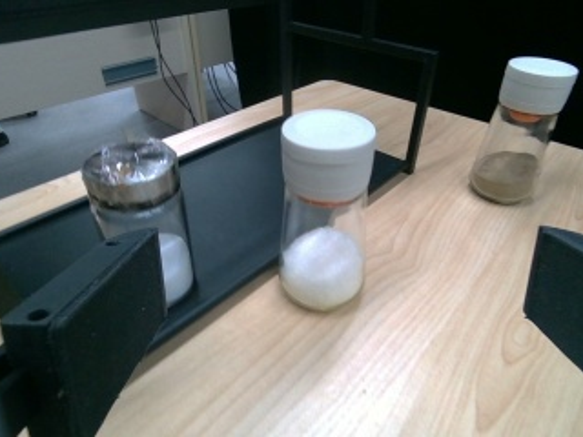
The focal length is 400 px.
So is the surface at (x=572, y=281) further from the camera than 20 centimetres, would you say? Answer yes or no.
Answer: no
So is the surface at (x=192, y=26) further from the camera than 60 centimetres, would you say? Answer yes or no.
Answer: yes
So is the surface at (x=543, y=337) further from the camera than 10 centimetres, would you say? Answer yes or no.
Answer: yes
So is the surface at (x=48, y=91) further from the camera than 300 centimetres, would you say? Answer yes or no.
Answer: no
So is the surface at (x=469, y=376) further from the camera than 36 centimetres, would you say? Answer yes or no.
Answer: no
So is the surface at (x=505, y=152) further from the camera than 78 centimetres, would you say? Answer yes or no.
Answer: no
